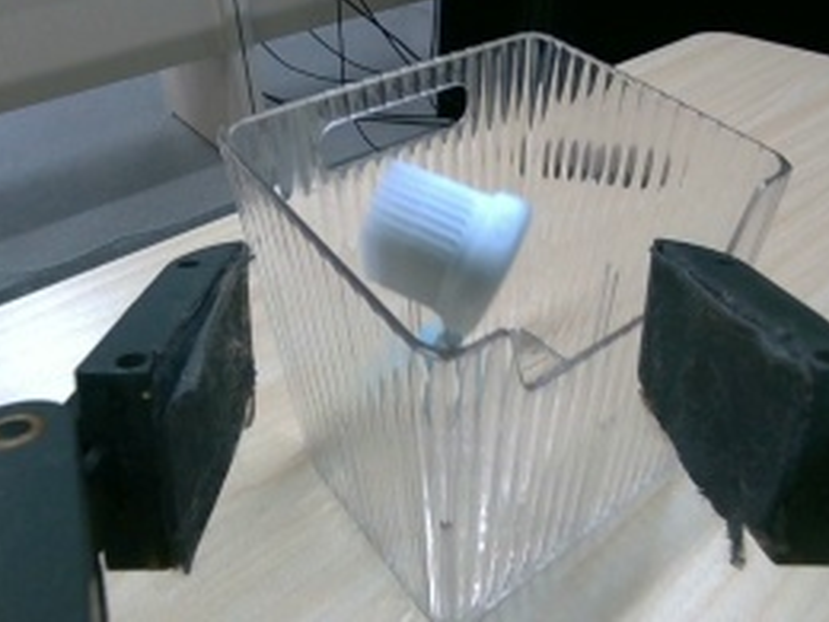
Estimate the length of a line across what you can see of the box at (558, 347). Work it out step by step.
True size: about 14.1 cm
Edge pixels: (473, 49), (608, 521)
Apparent size = sqrt((608 - 473)^2 + (521 - 49)^2) = 491 px
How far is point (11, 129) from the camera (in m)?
2.071
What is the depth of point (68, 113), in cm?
215.2
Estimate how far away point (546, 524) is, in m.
0.173
